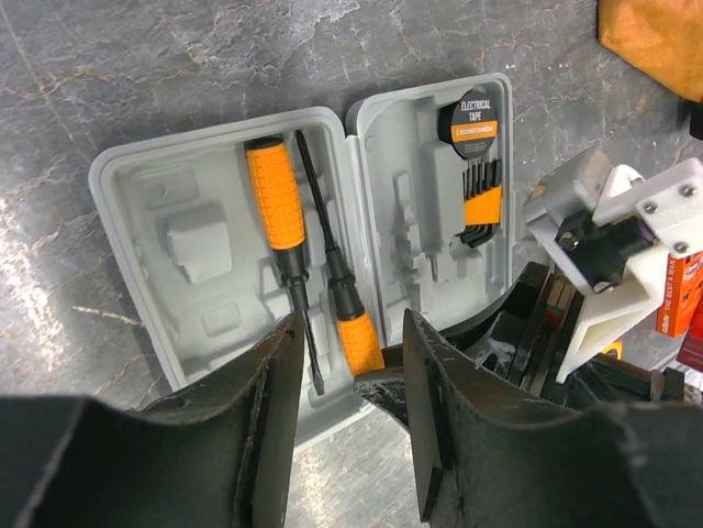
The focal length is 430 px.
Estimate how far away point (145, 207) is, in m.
0.21
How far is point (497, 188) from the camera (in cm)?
30.7
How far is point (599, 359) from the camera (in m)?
0.18
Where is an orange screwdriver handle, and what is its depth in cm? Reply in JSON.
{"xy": [269, 164], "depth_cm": 21.0}
